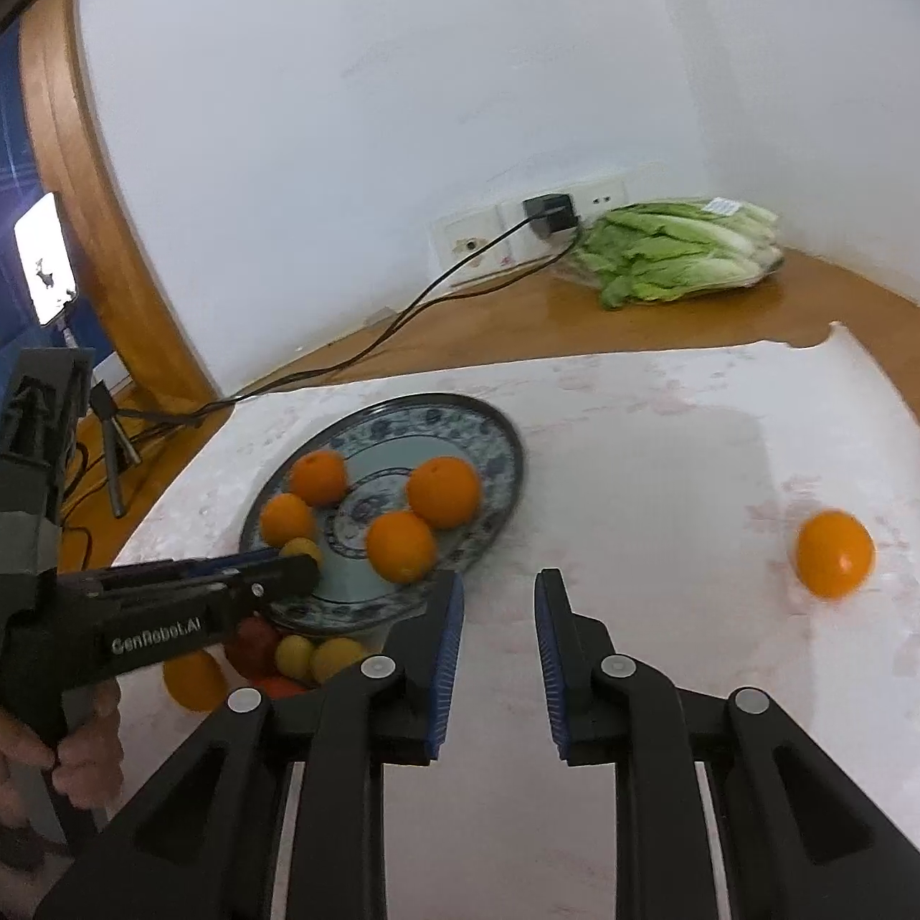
Prompt: open gripper how much for the orange at pixel <442, 490>?
Response: I'd put it at 34 millimeters.

Prompt: which is deeper the blue-patterned plate or the orange at pixel <442, 490>
Response: I think the blue-patterned plate.

Prompt: From the blue-patterned plate at pixel <394, 436>, how far is the orange at pixel <442, 490>?
Response: I'd say 105 millimeters.

